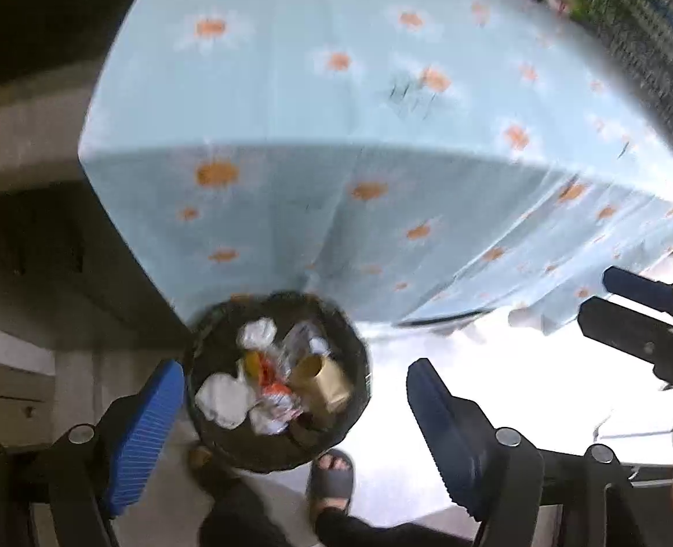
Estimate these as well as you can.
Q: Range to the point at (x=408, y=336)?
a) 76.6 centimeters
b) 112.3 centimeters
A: b
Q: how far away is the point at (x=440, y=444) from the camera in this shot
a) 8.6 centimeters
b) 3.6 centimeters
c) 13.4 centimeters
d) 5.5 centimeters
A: a
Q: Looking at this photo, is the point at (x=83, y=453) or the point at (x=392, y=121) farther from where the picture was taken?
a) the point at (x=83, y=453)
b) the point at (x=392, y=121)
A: b
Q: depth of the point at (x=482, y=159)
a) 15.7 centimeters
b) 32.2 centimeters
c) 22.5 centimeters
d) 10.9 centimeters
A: c
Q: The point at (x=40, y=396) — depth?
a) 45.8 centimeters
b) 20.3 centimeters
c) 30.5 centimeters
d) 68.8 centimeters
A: d
